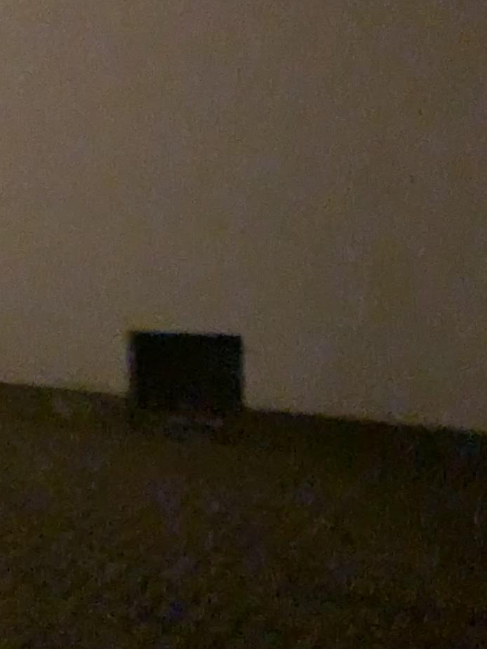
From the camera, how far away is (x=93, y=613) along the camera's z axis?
3.60m

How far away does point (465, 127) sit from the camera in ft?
15.0

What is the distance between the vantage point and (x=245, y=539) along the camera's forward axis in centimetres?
408

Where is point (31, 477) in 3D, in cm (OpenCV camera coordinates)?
(-90, 64, 471)

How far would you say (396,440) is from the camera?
15.9 feet

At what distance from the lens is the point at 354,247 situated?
15.8ft

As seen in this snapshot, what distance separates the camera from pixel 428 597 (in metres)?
3.60

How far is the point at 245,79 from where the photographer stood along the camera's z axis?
4.91 metres

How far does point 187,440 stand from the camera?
4.98m

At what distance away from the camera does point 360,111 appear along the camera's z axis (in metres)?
4.73
